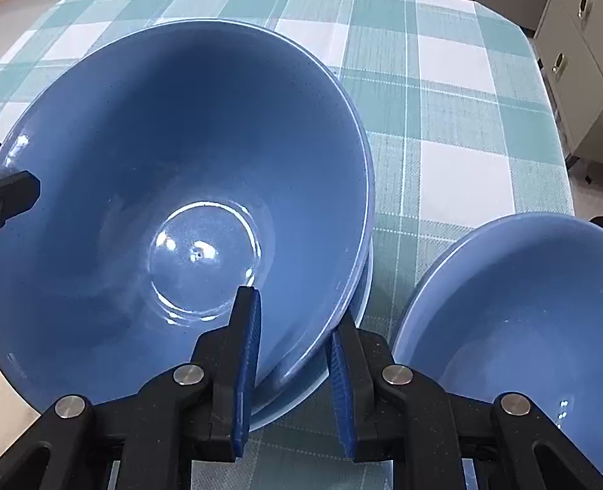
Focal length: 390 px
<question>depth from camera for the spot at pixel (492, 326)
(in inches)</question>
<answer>Looks like 8.4 in.</answer>
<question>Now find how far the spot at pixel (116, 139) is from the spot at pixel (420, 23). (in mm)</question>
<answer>Looks like 353 mm.</answer>
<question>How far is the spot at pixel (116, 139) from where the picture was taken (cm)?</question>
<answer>Depth: 18.0 cm.</answer>
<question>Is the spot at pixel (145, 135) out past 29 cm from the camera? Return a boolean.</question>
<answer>false</answer>
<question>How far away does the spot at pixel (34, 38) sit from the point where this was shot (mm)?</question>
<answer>It's roughly 409 mm from the lens.</answer>
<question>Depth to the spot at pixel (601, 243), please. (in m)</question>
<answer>That's 0.162 m.</answer>
